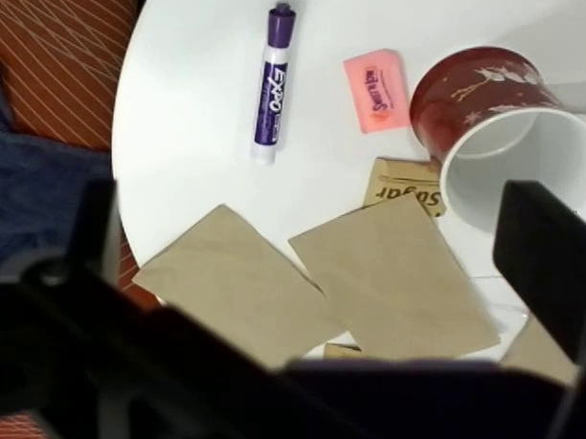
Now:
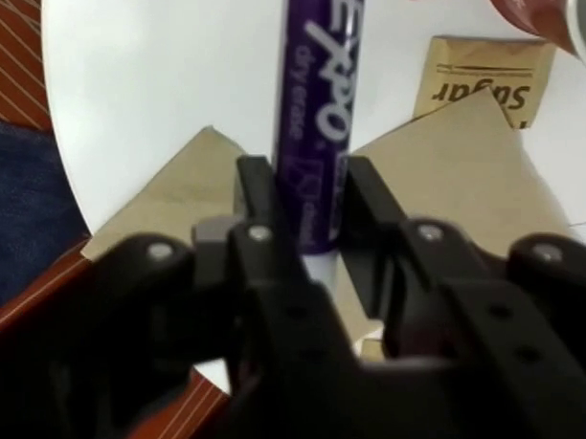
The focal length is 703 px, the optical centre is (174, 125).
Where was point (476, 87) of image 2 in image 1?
[405, 191]
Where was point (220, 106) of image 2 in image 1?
[231, 190]
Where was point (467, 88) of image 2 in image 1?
[399, 191]
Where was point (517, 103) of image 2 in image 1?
[433, 202]
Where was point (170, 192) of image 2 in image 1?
[194, 244]
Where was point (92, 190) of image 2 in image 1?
[139, 240]
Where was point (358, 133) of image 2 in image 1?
[324, 214]
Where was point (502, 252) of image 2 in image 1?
[422, 294]
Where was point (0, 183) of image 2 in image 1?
[58, 190]
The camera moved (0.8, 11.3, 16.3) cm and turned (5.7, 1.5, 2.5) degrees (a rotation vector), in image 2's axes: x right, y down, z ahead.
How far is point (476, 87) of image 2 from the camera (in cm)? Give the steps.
Same point in image 1: (405, 191)
Lens distortion: small
With the camera's turn undone = (405, 191) rotated by (-5.7, -1.5, -2.5) degrees = (392, 252)
Disparity in y = 252 - 87 = 165 px
Pixels from centre = 252 - 125 = 127 px
Depth = (focal length * move down - pixels from centre * move ahead) / disparity = (703 * 11.3 - 127 * 16.3) / 165 = (7943.9 - 2070.1) / 165 = 5873.8 / 165 = 35.6 cm
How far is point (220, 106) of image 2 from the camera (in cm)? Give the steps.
Same point in image 1: (231, 190)
Lens distortion: small
With the camera's turn undone = (231, 190) rotated by (-5.7, -1.5, -2.5) degrees = (218, 259)
Disparity in y = 259 - 106 = 153 px
Pixels from centre = 259 - 125 = 134 px
Depth = (focal length * move down - pixels from centre * move ahead) / disparity = (703 * 11.3 - 134 * 16.3) / 153 = (7943.9 - 2184.2) / 153 = 5759.7 / 153 = 37.6 cm
